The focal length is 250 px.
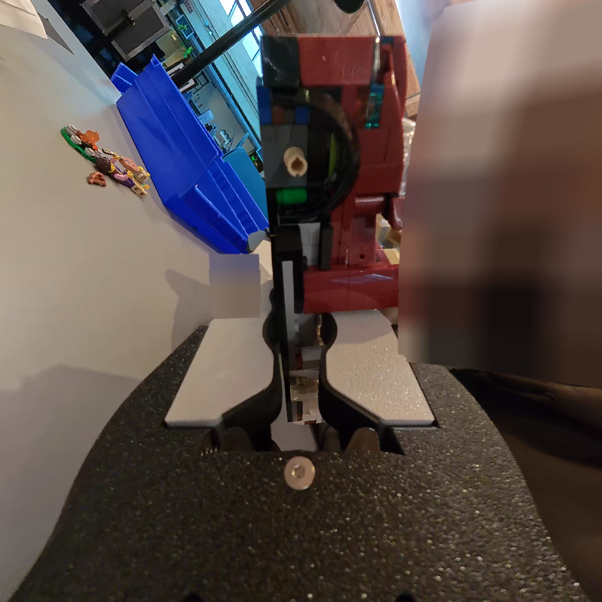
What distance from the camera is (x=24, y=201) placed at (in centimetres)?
14.5

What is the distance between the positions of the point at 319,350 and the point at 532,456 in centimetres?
22.3

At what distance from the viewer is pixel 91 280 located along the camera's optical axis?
6.09 inches

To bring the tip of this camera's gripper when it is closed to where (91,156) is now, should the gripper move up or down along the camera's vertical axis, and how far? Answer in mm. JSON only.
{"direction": "up", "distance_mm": 126}

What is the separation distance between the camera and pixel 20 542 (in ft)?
0.239

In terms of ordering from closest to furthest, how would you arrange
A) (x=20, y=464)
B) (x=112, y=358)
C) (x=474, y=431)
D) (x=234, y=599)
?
1. (x=234, y=599)
2. (x=474, y=431)
3. (x=20, y=464)
4. (x=112, y=358)

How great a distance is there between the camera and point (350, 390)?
0.070 meters

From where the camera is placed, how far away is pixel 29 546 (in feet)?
0.242

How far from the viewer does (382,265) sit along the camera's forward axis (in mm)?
92

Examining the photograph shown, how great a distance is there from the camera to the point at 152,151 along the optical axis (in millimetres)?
377

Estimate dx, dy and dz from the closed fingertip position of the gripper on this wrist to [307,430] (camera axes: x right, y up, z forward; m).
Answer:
(0.009, -0.172, 0.175)

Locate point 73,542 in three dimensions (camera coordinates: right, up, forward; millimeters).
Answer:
(-40, -42, 44)

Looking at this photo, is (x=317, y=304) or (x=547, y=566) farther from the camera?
(x=317, y=304)

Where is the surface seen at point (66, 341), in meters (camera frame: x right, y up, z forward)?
(-0.110, -0.019, 0.119)

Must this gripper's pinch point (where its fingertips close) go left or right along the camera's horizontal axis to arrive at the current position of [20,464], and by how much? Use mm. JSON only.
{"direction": "left", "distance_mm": 91}

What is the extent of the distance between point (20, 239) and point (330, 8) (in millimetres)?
5385

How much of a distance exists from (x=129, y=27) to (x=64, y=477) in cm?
206.1

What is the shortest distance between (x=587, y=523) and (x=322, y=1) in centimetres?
565.3

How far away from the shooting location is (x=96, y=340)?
13.3 centimetres

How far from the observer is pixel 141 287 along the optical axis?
0.635ft

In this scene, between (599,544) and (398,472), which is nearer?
(398,472)

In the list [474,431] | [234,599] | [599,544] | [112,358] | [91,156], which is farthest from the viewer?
[91,156]

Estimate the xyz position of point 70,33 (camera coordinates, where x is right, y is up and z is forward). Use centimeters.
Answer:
(-41.3, 48.0, 45.2)

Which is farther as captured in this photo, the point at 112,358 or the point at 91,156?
the point at 91,156

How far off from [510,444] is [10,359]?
323 millimetres

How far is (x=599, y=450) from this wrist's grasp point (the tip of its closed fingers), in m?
0.260

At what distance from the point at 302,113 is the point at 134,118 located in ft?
1.633
